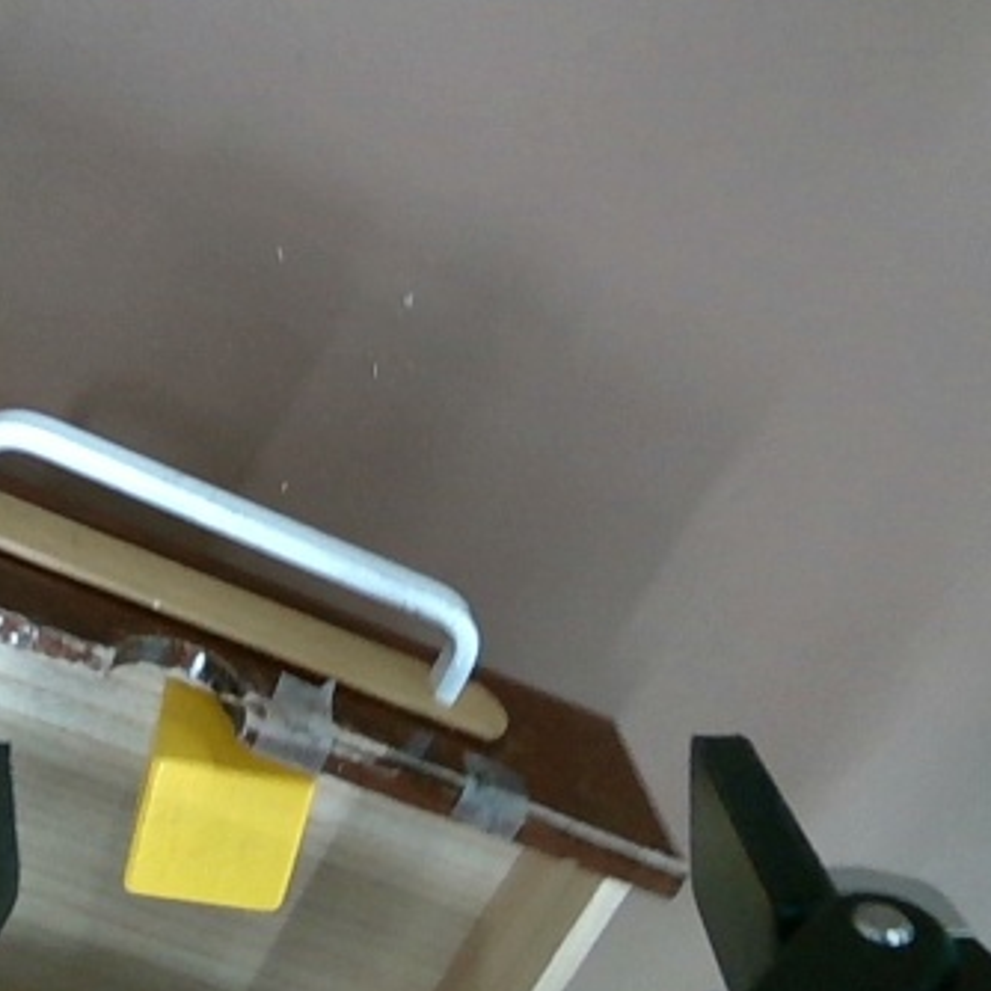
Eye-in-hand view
Q1. Across and up/down, how far is the block located at (x=218, y=826) from where the TCP is pointing?
1. 4.9 cm right / 10.1 cm down
2. 4.9 cm left / 10.1 cm down
3. 4.9 cm left / 10.1 cm up
4. 4.9 cm right / 10.1 cm up
A1. 2

Q2. Determine the left-right offset of the handle located at (x=218, y=517) from the fingertips.
1. 4.7 cm left
2. 4.7 cm right
A2. 1

Q3. If the gripper moves 9 cm in the direction it points, is it still short of the handle located at (x=218, y=517), or not?
1. No
2. Yes
A3. 2

